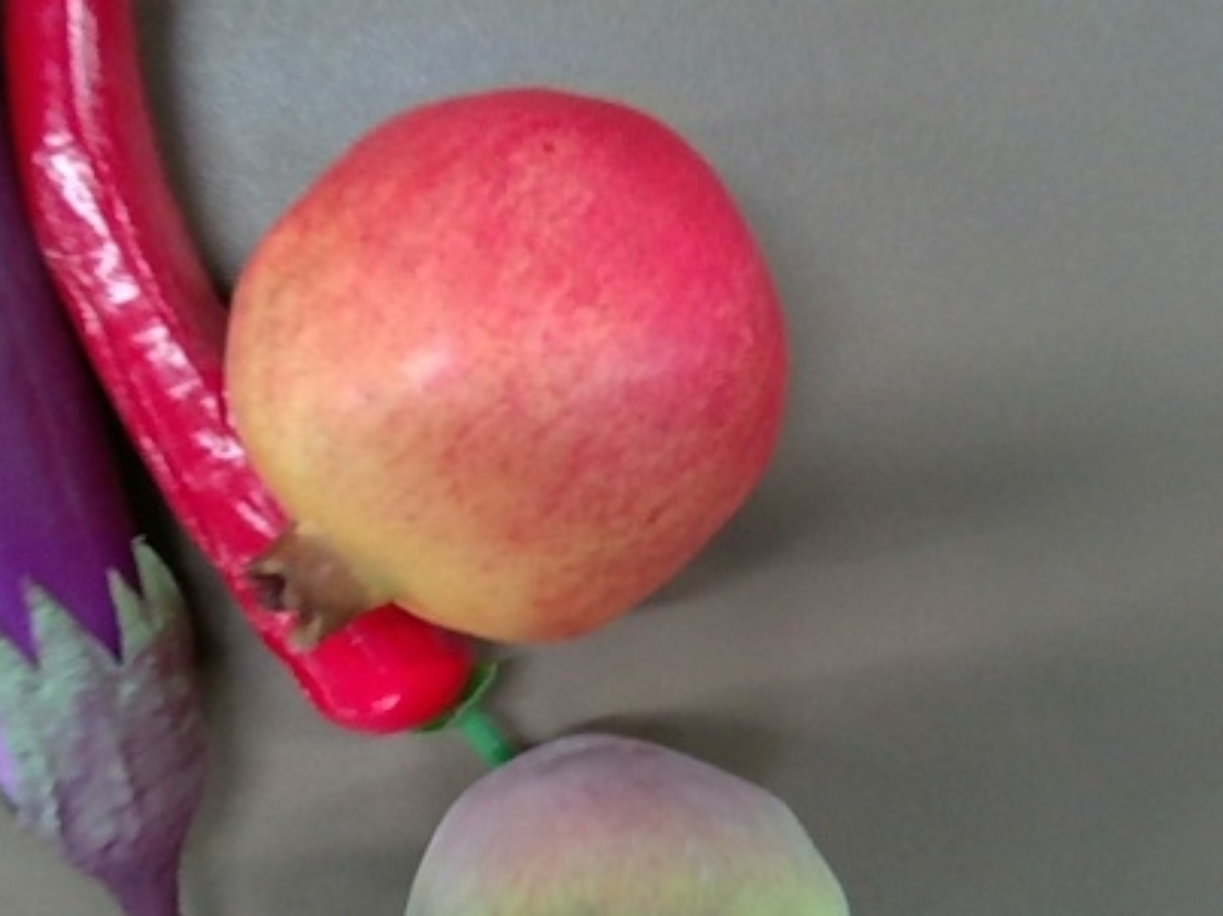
Input: What's the actual width across the red fruit at 505,356? Tell me briefly.
Output: About 8cm, judging by the image.
Input: Need depth of the red fruit at 505,356 from the camera. Tell me briefly.
Output: Roughly 15cm from the viewpoint.
